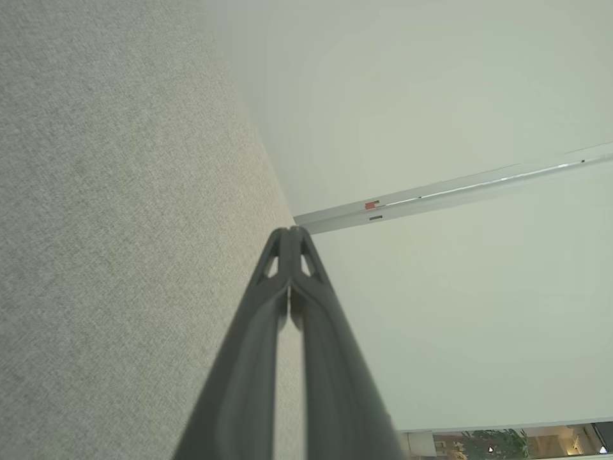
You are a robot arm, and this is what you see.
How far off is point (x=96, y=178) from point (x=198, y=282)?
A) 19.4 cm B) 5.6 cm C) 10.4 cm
C) 10.4 cm
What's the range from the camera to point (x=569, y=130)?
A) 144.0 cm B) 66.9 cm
B) 66.9 cm
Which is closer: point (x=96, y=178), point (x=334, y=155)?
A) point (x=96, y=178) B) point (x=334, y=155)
A) point (x=96, y=178)
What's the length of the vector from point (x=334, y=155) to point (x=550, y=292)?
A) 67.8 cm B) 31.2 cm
A) 67.8 cm
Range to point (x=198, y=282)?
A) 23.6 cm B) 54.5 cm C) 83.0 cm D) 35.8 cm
A) 23.6 cm
